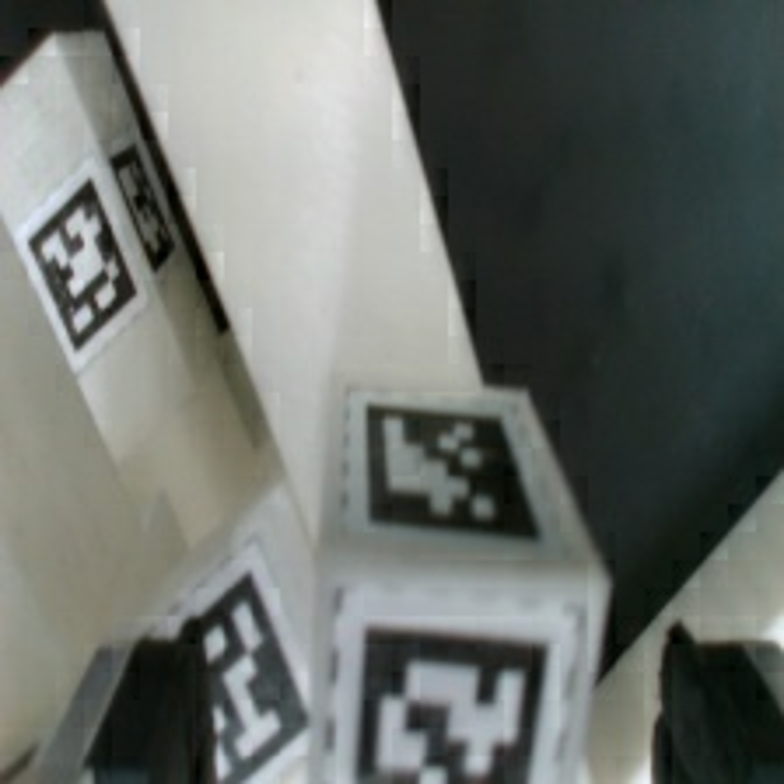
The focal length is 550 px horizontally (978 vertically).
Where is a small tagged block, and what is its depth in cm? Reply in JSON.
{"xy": [460, 586], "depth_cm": 5.5}
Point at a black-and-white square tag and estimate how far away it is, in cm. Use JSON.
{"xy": [159, 239], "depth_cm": 15.8}
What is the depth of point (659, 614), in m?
0.217
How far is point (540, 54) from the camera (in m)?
0.174
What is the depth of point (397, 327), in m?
0.079
